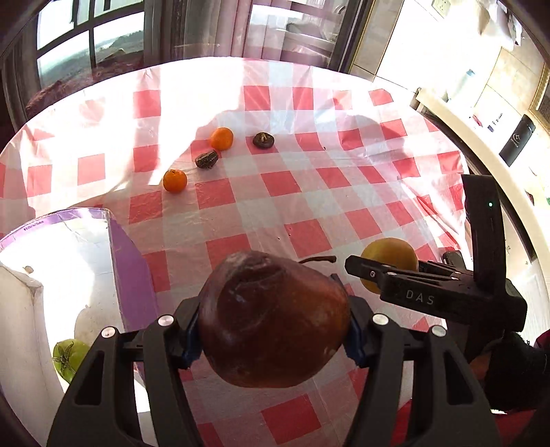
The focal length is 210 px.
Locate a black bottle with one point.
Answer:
(517, 141)

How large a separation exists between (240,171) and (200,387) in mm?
330

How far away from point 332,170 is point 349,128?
0.143 metres

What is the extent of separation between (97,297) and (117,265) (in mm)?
144

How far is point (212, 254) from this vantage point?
0.265 meters

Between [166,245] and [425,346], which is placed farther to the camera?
[166,245]

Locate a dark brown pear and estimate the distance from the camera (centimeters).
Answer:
[273,318], 6.1 centimeters

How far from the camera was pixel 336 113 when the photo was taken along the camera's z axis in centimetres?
44.7

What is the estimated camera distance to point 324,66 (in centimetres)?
53.3

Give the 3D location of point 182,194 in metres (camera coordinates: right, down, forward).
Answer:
(-0.142, -0.048, 0.310)

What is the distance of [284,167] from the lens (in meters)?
0.386

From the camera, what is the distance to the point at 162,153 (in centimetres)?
34.2

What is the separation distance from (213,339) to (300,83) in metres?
0.483

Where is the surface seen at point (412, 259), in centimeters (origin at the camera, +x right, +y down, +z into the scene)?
(13.0, 3.2, 16.6)

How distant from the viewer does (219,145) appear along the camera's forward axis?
1.194 ft

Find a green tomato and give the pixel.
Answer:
(69, 356)

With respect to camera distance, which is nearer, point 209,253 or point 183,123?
point 209,253

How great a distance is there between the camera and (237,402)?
0.550 ft

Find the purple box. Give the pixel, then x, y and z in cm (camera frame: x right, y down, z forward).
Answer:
(129, 272), at (-12.8, 4.2, 15.4)

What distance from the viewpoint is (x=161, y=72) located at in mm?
265

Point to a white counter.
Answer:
[457,127]

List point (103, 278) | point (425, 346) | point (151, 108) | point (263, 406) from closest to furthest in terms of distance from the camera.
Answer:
1. point (425, 346)
2. point (263, 406)
3. point (103, 278)
4. point (151, 108)
